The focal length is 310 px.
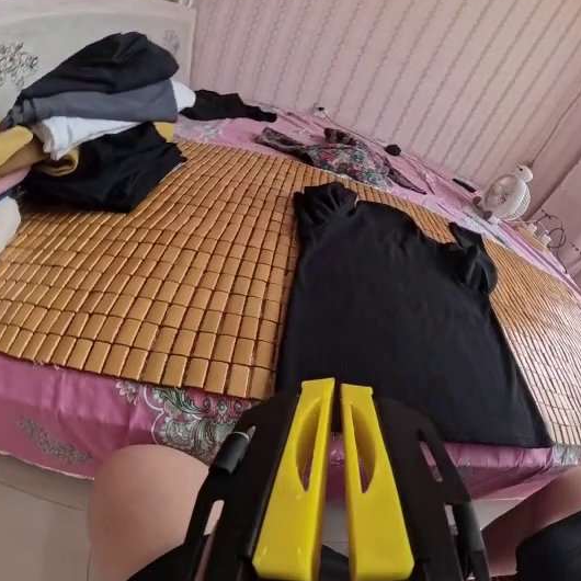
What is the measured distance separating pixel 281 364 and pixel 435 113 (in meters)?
2.257

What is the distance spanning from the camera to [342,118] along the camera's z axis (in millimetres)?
2006

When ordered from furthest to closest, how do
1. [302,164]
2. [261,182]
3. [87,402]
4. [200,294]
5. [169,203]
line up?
[302,164] > [261,182] > [169,203] > [200,294] > [87,402]

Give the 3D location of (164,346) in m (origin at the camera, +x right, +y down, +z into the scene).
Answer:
(-0.159, 0.063, 0.372)

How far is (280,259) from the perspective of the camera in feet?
1.853

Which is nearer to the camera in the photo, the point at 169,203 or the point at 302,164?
the point at 169,203

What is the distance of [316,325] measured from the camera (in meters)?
0.451

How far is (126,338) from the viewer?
368mm

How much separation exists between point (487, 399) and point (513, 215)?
1.259m

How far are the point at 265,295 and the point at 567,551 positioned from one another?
0.588 metres

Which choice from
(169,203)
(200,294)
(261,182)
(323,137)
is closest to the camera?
(200,294)

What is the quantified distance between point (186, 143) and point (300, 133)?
671 millimetres

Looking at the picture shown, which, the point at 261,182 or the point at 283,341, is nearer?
the point at 283,341

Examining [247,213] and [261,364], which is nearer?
[261,364]

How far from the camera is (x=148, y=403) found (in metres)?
0.329

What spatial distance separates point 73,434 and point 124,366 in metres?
0.133

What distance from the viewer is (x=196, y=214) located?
635mm

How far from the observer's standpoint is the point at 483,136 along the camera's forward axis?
190.0 centimetres

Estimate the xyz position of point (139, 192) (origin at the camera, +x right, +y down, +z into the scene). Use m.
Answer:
(-0.319, -0.221, 0.627)

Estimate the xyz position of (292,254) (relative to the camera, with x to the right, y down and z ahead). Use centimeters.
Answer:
(0.2, -6.7, 58.7)

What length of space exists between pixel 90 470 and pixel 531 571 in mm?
697

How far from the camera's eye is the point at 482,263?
753 millimetres

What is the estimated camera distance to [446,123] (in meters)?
1.911
